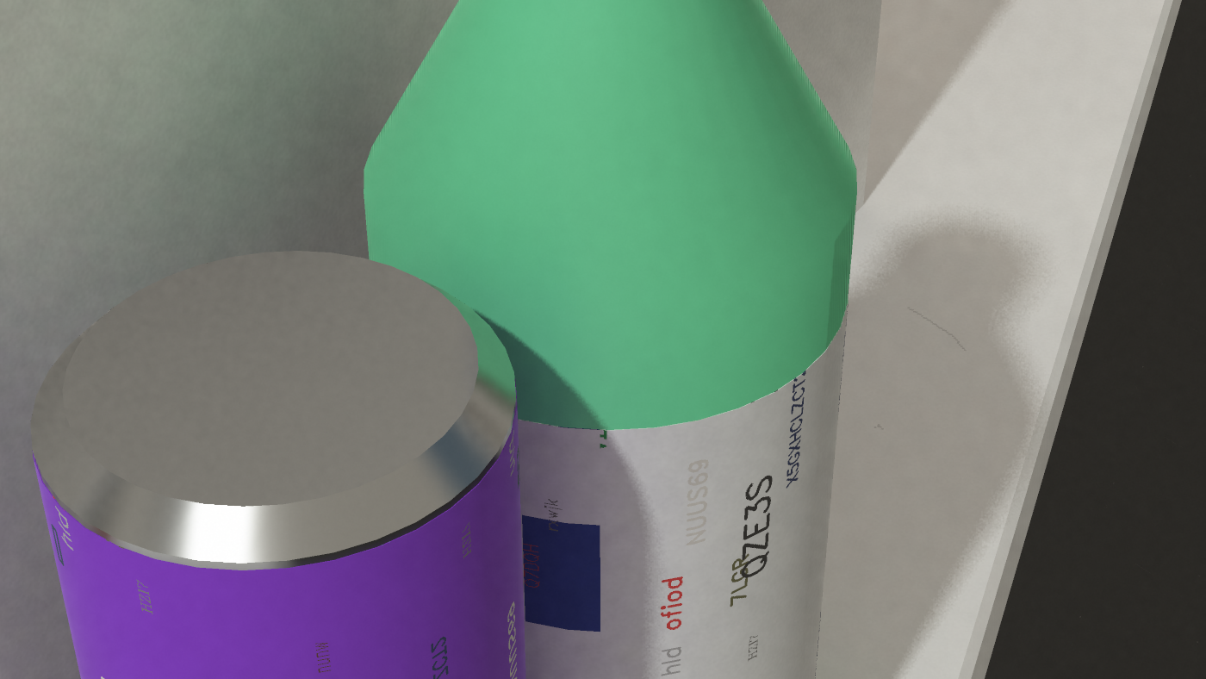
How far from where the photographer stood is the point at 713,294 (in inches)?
10.05

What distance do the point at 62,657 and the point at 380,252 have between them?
7.8 cm

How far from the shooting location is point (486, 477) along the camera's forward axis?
0.730 ft

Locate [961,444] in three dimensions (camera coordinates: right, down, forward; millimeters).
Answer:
(73, 21, 426)

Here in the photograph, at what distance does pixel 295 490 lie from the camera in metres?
0.213

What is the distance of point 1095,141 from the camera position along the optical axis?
0.518 metres

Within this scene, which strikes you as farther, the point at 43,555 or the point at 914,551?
the point at 914,551

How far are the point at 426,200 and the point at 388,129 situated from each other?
0.061ft

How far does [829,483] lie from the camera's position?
0.302 meters

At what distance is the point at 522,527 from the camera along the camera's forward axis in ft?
0.908

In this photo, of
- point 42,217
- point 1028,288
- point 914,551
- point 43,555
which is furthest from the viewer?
point 1028,288

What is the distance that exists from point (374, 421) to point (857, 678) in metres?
0.176

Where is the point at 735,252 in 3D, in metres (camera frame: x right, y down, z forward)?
(0.016, -0.011, 0.256)

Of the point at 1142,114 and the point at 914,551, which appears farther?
the point at 1142,114

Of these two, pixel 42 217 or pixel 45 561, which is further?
pixel 45 561

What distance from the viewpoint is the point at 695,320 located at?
0.839 ft

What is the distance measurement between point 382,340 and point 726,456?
0.190 ft

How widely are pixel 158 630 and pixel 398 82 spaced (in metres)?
0.122

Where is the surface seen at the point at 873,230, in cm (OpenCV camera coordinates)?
(6.3, -2.5, 48.8)

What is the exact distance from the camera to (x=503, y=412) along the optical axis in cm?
22.8

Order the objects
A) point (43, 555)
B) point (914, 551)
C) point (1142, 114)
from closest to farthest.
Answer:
point (43, 555) < point (914, 551) < point (1142, 114)

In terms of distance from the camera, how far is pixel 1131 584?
149.1cm

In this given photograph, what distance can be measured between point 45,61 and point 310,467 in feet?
0.233
